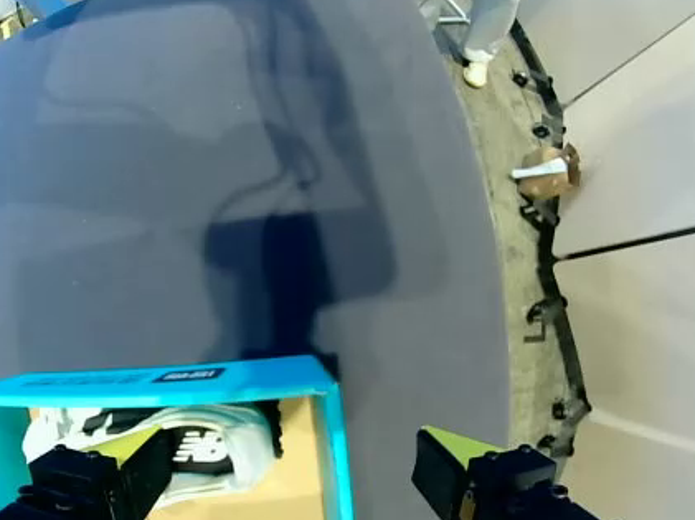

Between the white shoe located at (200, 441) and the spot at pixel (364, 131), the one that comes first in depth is the white shoe located at (200, 441).
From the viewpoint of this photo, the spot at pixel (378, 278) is 36.8 centimeters away.
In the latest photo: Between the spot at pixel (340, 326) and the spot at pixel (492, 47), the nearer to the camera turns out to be the spot at pixel (340, 326).
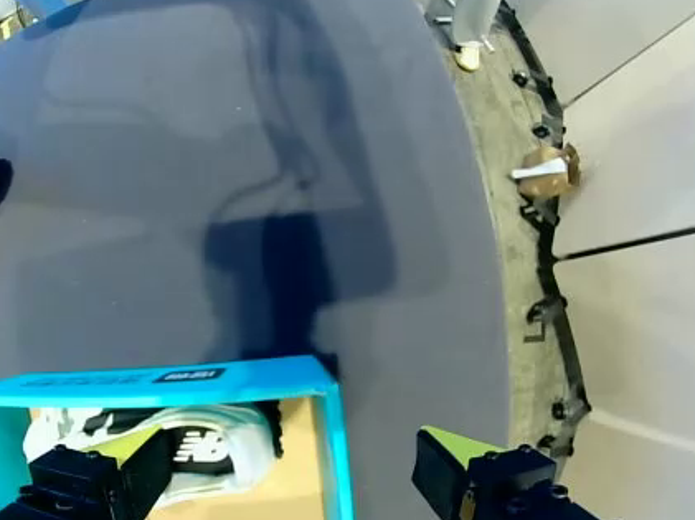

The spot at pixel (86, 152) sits 32.8 centimeters from the camera.
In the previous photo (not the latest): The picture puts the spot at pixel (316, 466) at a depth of 32.1 centimeters.
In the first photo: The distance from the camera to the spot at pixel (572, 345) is 131.8 centimeters.
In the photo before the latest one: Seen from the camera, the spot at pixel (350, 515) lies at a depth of 19.1 centimeters.
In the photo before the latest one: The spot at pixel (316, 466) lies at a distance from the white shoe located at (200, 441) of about 12.9 centimeters.
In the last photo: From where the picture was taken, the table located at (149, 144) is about 34.5 centimeters away.
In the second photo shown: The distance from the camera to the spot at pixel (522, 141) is 142.9 centimeters.
